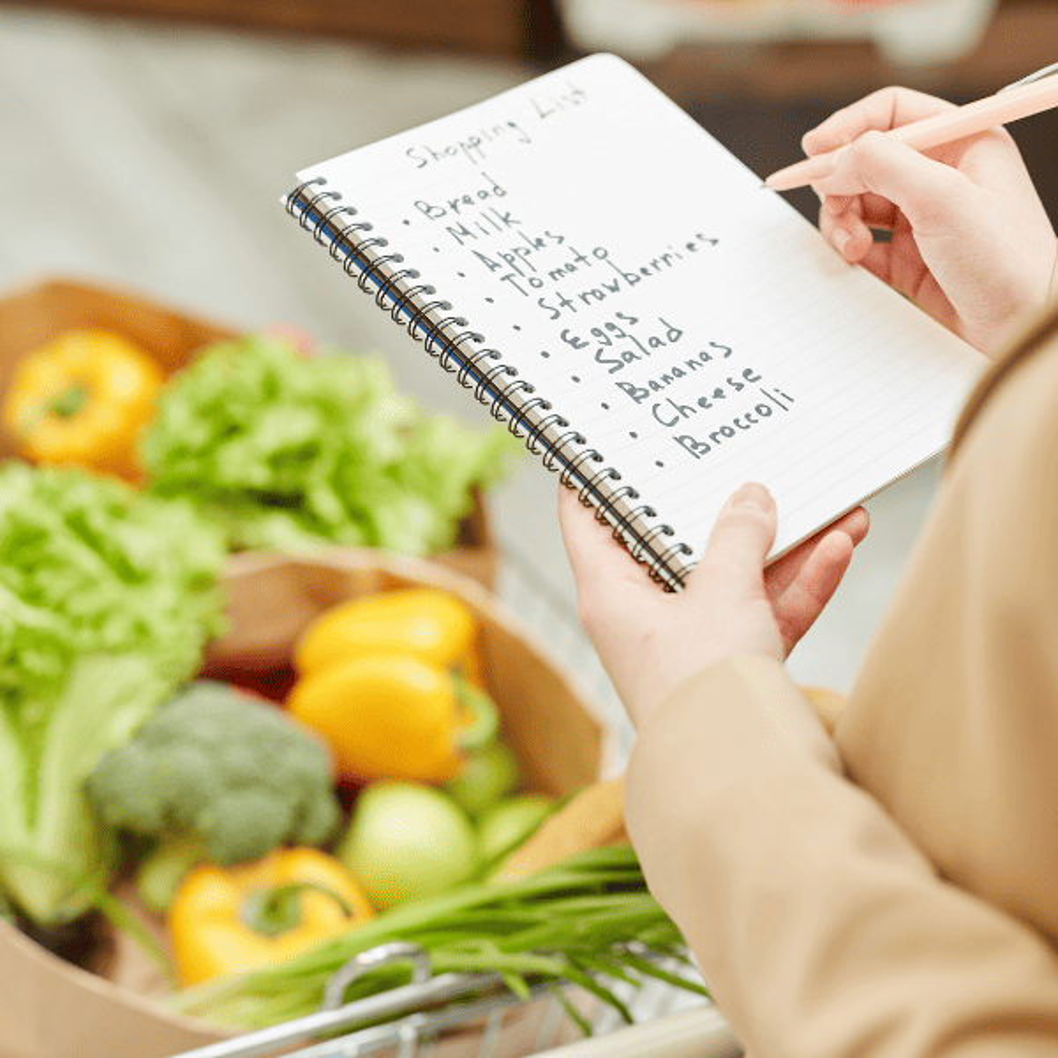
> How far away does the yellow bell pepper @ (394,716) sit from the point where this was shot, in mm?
863 mm
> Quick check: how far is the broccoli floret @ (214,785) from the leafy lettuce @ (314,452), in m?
0.236 m
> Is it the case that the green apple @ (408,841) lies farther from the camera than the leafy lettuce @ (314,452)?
No
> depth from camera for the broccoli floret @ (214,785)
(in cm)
81.2 cm
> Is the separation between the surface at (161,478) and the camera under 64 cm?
No
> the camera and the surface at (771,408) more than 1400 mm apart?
No
